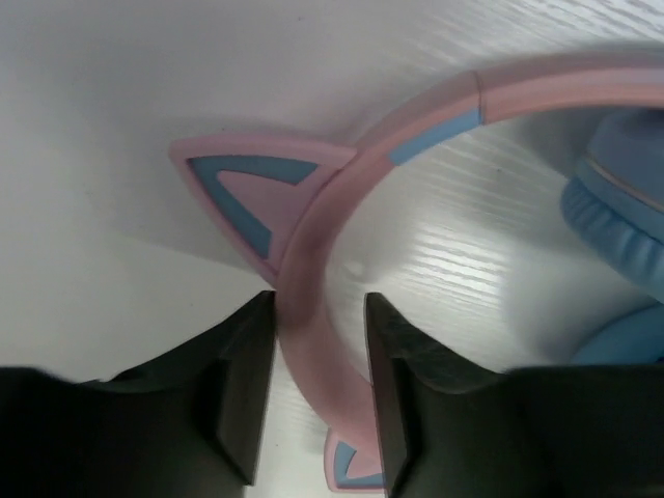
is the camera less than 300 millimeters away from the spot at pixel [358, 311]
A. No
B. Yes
B. Yes
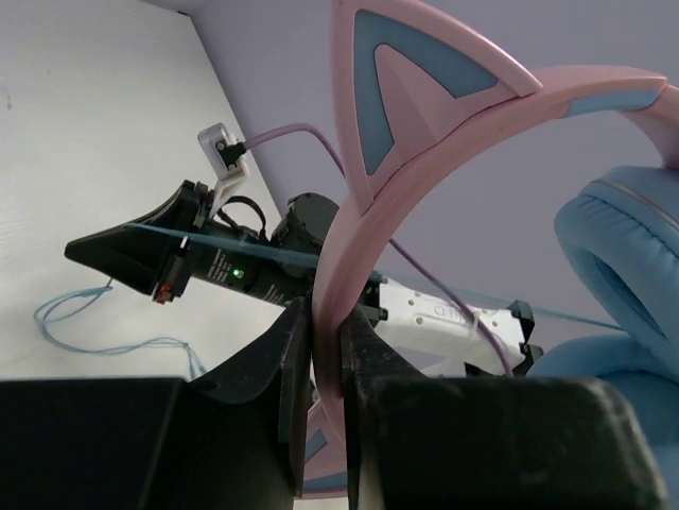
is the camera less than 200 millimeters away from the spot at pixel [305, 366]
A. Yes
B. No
A. Yes
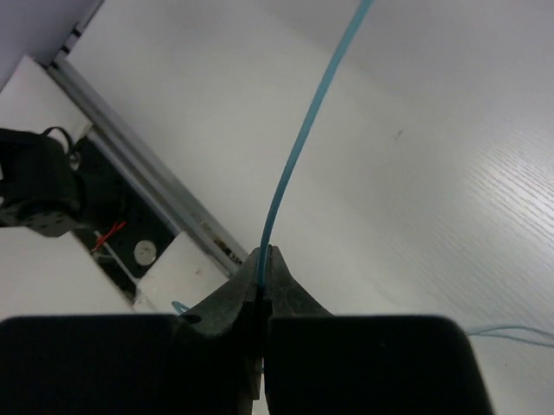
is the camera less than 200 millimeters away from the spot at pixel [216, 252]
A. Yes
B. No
B. No
